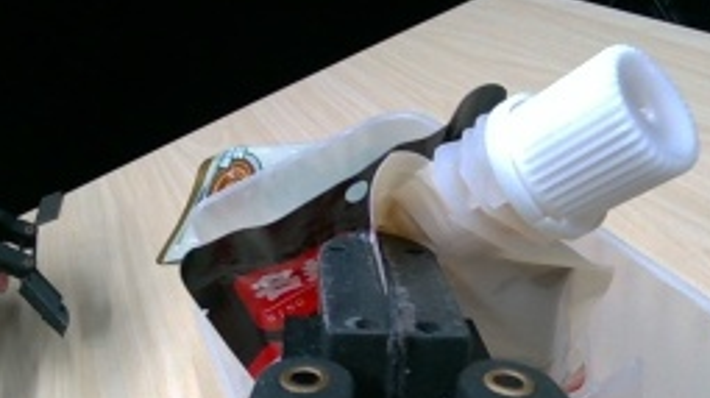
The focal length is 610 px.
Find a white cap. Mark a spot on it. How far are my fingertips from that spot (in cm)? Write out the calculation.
Where the fingertips would meet: pixel (358, 271), depth ~ 11.2 cm
White cap: pixel (588, 143), depth ~ 8.2 cm
Forward = object depth - fingertip depth = 8.2 - 11.2 = -3.0 cm
Right of the fingertips ~ 2.9 cm
Down from the fingertips ~ -1.9 cm
Total distance = sqrt(forward**2 + right**2 + down**2) = sqrt((-3.0)**2 + 2.9**2 + (-1.9)**2) = 4.6 cm
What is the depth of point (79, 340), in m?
0.39
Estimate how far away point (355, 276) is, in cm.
9.4
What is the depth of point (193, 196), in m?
0.47
